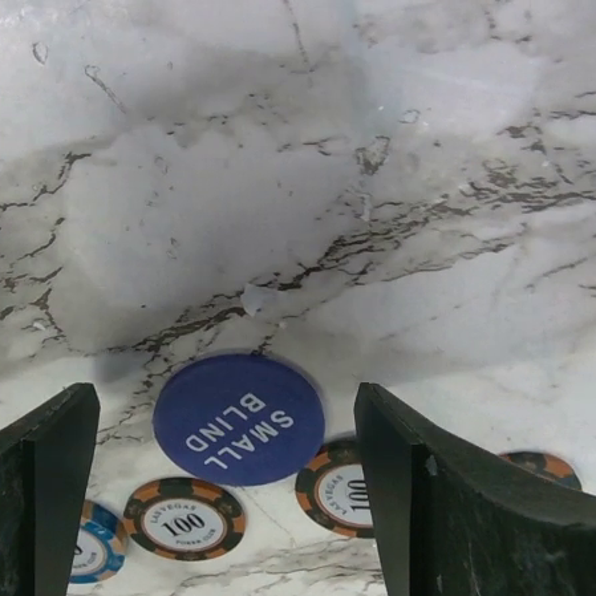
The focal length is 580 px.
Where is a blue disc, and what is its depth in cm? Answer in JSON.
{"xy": [239, 410], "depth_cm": 15.8}
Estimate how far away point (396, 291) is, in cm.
13.9
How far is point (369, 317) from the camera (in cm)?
14.3
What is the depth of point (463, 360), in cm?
14.9
